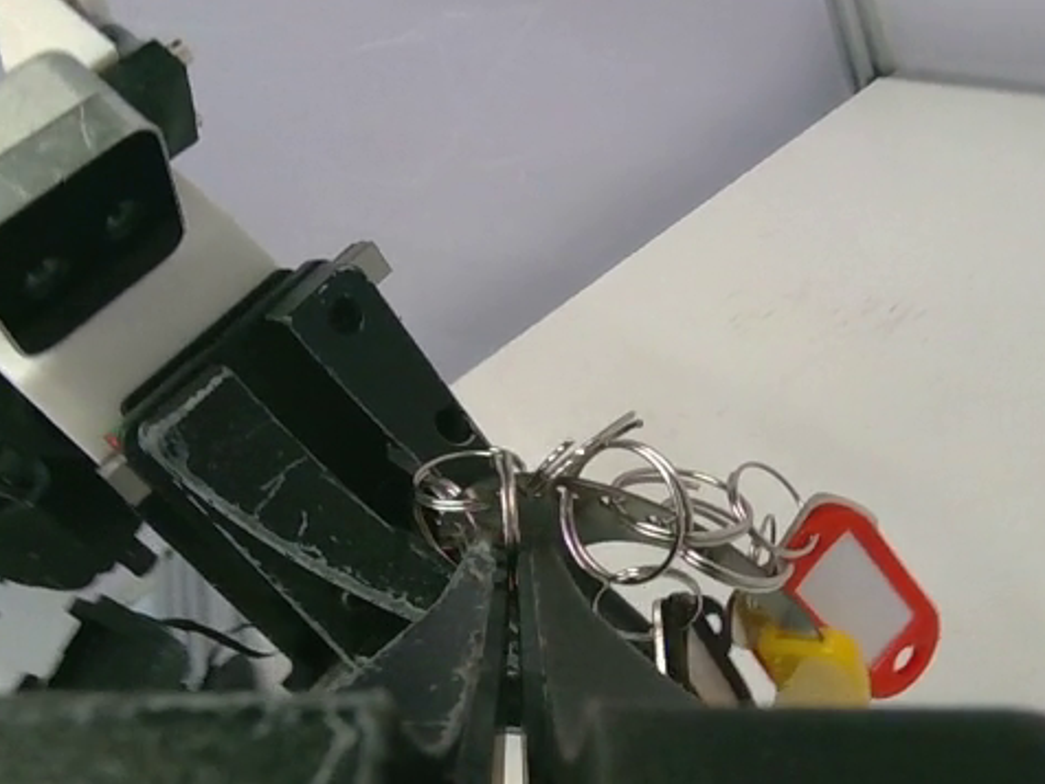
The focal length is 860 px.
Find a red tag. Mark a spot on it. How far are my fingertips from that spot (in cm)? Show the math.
Where the fingertips would meet: at (515, 553), depth: about 14.9 cm
Red tag: at (850, 578), depth: about 14.8 cm
Forward = object depth - fingertip depth = 14.8 - 14.9 = -0.1 cm
Right of the fingertips: about 5.8 cm
Down from the fingertips: about 0.4 cm
Total distance = sqrt(forward^2 + right^2 + down^2) = sqrt((-0.1)^2 + 5.8^2 + 0.4^2) = 5.8 cm
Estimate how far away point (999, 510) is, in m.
0.404
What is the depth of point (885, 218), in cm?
61.3
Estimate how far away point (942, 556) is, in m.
0.402
